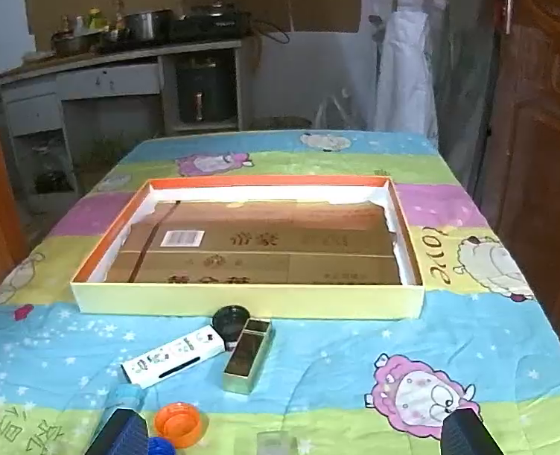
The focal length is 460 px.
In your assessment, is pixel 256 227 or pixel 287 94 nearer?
pixel 256 227

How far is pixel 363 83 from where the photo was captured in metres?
2.206

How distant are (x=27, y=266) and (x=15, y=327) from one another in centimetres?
10.3

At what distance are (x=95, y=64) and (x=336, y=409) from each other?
189.3 cm

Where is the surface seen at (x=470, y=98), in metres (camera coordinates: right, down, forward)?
(0.720, -0.516, 1.625)

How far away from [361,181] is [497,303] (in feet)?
0.750

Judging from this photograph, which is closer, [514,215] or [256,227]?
[256,227]

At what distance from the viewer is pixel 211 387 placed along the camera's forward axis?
30.1 centimetres

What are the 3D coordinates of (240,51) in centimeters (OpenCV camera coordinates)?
(-15.8, -71.0, 174.8)

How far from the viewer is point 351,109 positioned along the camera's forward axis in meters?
1.678

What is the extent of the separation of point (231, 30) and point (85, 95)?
0.688 m

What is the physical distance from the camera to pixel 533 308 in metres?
0.361

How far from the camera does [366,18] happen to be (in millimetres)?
2095

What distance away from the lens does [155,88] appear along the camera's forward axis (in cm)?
181.3

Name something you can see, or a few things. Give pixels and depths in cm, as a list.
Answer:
- shallow cream box tray [245, 300]: 35.7 cm
- cartoon cloth [454, 347]: 32.4 cm
- white tube box [173, 363]: 31.2 cm
- gold bar box [248, 355]: 30.7 cm
- blue cap [160, 451]: 24.0 cm

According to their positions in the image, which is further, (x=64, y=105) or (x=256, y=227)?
(x=64, y=105)

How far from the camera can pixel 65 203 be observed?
2137 millimetres

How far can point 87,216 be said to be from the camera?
554 mm
